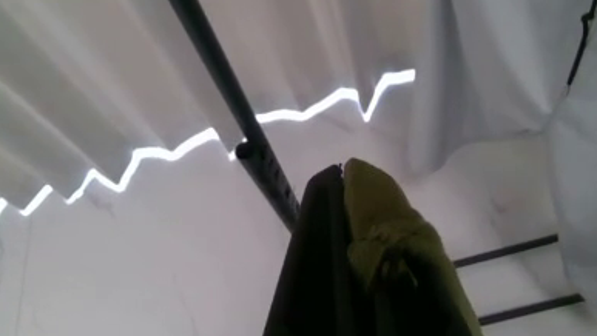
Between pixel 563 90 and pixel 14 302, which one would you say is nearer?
pixel 563 90

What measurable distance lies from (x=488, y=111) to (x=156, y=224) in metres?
1.03

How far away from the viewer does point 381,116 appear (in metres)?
1.46

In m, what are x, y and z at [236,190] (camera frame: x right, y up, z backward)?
(-0.180, -0.066, -1.447)

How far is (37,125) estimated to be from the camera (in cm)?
134.1

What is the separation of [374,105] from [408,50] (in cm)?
18.1

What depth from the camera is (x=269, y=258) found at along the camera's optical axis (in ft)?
4.28

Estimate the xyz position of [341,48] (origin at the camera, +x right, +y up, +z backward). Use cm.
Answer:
(11.2, 31.2, -132.8)

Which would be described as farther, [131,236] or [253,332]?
[131,236]

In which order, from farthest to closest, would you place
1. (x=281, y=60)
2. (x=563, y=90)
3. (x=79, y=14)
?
(x=281, y=60)
(x=79, y=14)
(x=563, y=90)

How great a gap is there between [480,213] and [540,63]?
2.386 feet

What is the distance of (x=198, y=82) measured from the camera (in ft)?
4.38

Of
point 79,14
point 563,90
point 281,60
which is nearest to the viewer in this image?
point 563,90

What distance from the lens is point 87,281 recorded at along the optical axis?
1402 mm

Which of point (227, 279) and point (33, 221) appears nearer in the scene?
point (227, 279)

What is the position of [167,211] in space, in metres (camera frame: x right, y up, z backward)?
(-0.388, -0.131, -1.467)

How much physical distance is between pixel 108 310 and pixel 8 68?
26.12 inches

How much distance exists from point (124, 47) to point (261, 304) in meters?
0.71

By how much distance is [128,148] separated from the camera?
5.005 ft

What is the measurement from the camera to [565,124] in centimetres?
58.7

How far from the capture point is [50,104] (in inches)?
51.08

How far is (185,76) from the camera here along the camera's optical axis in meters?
1.31

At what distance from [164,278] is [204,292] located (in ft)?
0.43
